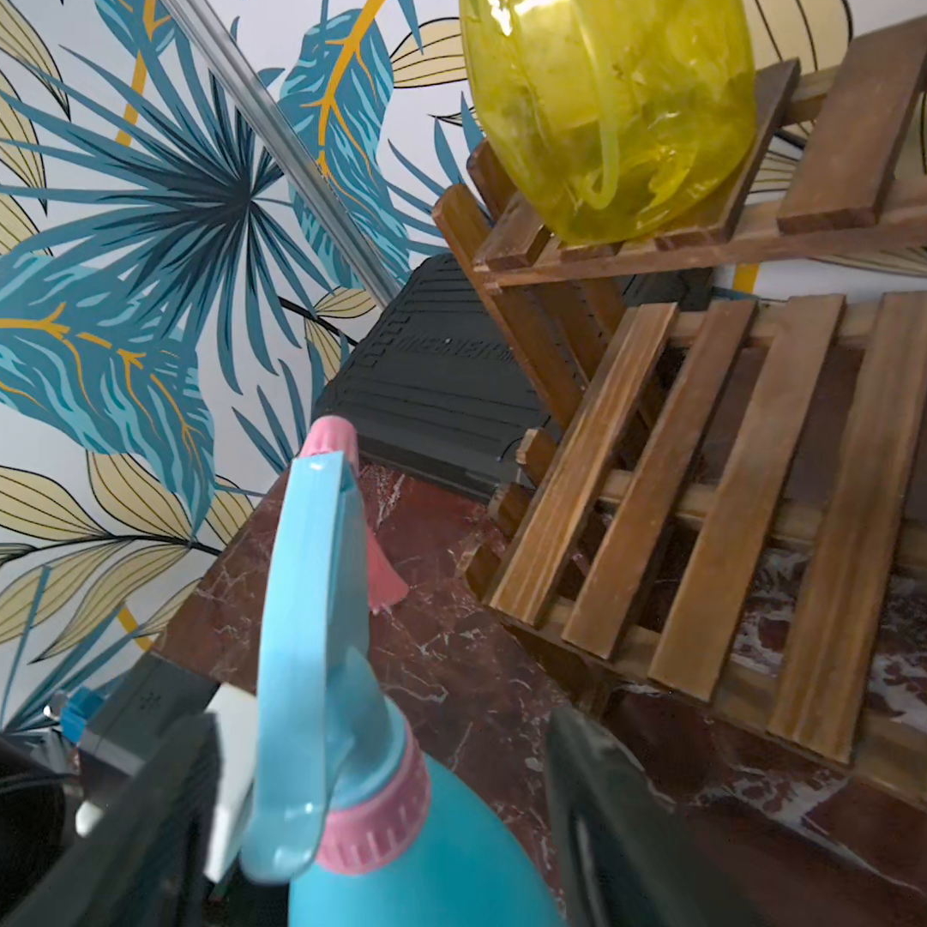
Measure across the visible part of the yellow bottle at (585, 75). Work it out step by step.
Actual size ≈ 9.4 cm
Endpoints: (469, 79), (753, 71)
Apparent size = √((753 − 469)² + (79 − 71)²) = 284 px
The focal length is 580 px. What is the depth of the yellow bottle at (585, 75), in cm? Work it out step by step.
Depth = focal length × actual size / apparent size = 580 × 9.4 / 284 = 19.2 cm
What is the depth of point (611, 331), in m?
0.375
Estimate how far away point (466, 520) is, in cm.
55.6
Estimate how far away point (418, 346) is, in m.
0.652
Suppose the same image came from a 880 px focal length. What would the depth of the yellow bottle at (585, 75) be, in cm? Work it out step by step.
Depth = focal length × actual size / apparent size = 880 × 9.4 / 284 = 29.1 cm
